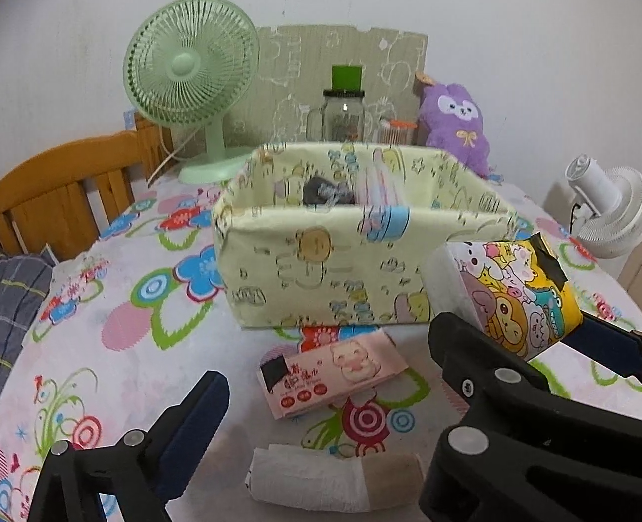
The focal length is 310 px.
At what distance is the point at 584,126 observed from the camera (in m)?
0.577

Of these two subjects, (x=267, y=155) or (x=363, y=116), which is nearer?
(x=267, y=155)

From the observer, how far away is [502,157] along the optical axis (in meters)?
0.659

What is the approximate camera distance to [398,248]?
0.581 ft

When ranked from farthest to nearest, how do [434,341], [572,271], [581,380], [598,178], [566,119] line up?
[566,119]
[598,178]
[572,271]
[581,380]
[434,341]

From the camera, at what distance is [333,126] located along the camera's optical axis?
1.627 feet

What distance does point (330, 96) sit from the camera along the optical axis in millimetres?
471

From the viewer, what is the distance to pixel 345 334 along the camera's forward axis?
0.716 feet

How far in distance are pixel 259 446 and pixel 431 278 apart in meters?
0.133

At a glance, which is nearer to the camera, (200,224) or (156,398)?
(156,398)

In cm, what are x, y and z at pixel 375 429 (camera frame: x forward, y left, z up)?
(15.9, -3.1, -9.8)

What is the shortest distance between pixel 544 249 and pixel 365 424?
13.8 centimetres

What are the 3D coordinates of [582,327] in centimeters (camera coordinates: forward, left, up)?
(10.1, -12.1, -2.8)

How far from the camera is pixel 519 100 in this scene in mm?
567

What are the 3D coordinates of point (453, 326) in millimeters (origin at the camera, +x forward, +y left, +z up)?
(93, -43, -21)

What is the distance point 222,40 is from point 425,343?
1.486ft

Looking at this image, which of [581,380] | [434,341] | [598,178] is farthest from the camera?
[598,178]

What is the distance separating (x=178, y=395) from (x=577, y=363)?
309mm

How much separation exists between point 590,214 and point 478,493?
0.869m

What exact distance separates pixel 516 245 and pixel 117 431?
0.257 m

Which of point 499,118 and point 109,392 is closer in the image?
point 109,392

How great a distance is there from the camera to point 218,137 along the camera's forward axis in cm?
51.2

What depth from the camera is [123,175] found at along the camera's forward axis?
2.027 feet
